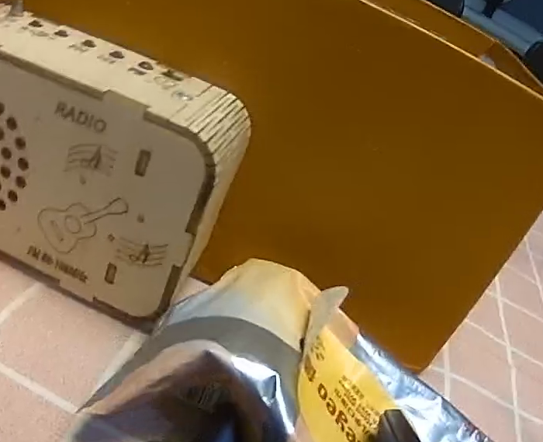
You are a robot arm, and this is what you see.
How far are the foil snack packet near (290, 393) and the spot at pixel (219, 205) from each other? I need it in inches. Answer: 3.4 in
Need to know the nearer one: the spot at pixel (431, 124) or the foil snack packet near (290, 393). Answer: The foil snack packet near (290, 393)
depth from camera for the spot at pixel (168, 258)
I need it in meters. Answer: 0.168 m
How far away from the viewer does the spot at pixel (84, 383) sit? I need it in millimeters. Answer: 159 mm
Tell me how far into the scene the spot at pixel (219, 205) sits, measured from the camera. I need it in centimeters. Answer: 19.3 cm
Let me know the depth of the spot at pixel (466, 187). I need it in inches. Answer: 7.0 in
